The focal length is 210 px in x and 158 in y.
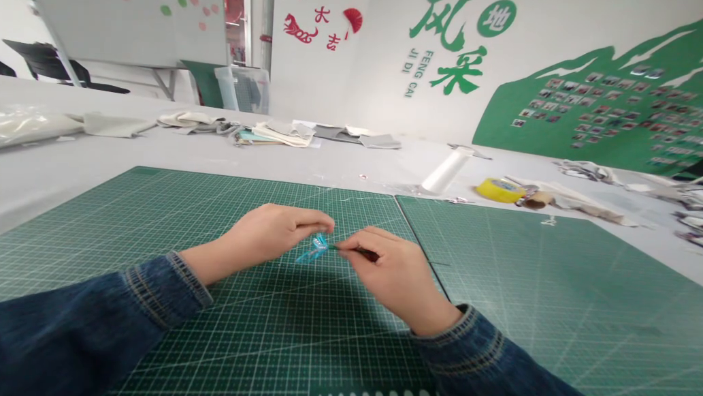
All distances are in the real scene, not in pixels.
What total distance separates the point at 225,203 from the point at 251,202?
0.156ft

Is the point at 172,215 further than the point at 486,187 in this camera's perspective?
No

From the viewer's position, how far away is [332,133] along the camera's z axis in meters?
0.94

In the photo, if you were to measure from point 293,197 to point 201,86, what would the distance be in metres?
2.39

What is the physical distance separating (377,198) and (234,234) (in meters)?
0.37

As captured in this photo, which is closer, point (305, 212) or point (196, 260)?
point (196, 260)

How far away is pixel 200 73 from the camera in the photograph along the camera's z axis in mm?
1665

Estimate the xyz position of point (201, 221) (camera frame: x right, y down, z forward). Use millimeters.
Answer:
(-256, 54, 335)

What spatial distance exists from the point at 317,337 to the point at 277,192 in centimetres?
33.2

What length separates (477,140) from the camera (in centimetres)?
392.3

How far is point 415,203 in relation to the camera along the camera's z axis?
1.843 feet

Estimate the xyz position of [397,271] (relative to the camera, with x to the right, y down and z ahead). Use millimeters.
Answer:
(43, 92, 216)

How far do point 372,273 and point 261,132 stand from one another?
736 mm

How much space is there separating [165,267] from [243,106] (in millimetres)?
2721

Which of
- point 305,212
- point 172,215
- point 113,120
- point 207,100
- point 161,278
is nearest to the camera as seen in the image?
point 161,278

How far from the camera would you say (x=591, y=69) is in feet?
9.46

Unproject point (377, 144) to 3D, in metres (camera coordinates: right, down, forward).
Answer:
(0.110, -0.312, 0.934)

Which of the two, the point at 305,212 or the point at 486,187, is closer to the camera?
the point at 305,212

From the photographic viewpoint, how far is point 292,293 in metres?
0.27

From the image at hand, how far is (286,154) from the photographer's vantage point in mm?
653

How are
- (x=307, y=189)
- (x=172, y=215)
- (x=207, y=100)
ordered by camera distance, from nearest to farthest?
1. (x=172, y=215)
2. (x=307, y=189)
3. (x=207, y=100)

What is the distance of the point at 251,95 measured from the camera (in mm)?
2158

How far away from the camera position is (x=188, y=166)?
0.48 metres
